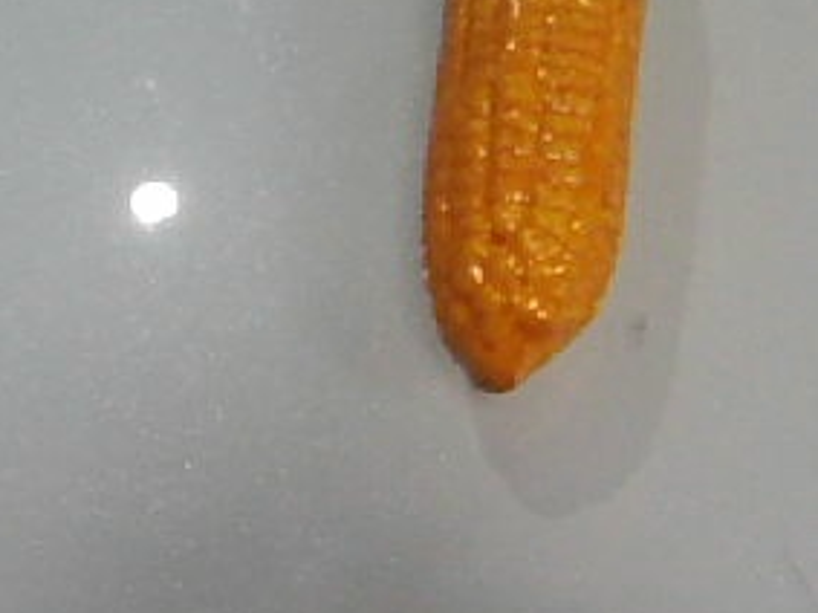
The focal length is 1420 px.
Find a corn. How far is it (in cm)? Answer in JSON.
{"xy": [539, 65], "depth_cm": 26.7}
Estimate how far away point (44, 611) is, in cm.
27.1
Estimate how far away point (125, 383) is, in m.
0.290
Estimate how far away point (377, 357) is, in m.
0.289
